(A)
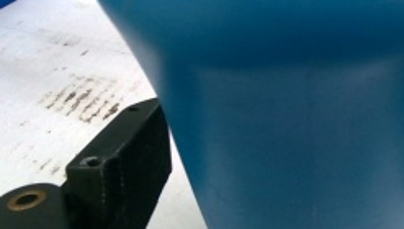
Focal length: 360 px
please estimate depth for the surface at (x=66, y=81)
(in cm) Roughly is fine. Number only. 31
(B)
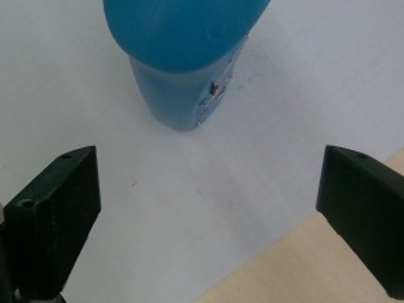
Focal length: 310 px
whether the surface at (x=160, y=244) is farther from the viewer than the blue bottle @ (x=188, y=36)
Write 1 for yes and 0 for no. 1
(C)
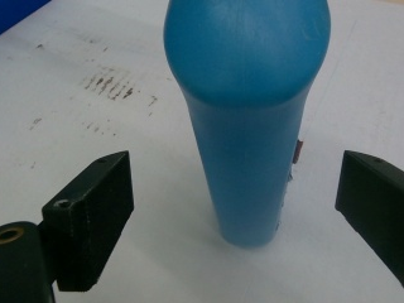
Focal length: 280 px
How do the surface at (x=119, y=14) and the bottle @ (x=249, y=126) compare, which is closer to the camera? bottle @ (x=249, y=126)
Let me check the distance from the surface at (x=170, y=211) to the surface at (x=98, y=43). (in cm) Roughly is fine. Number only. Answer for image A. 20
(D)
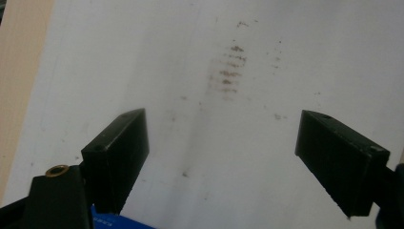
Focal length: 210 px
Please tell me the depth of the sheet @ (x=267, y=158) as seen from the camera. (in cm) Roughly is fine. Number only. 27
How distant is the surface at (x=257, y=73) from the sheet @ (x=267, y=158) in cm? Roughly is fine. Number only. 11
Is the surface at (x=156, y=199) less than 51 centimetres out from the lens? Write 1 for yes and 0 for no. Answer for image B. 1
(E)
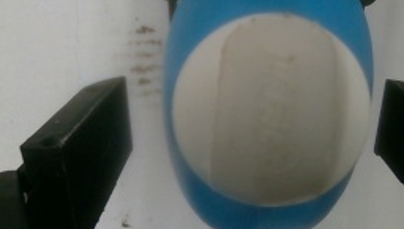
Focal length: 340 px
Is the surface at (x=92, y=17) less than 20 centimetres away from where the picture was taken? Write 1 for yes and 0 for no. 0
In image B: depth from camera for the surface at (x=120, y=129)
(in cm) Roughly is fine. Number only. 25
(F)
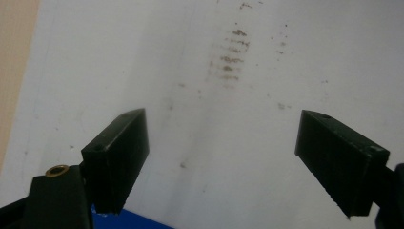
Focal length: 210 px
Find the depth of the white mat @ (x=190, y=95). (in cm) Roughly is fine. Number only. 26
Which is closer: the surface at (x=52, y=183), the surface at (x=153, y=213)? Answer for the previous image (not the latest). surface at (x=52, y=183)
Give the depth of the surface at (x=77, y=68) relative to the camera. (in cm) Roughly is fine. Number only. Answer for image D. 29
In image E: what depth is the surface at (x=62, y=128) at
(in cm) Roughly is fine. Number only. 8
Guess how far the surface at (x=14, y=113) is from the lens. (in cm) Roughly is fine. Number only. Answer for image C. 31
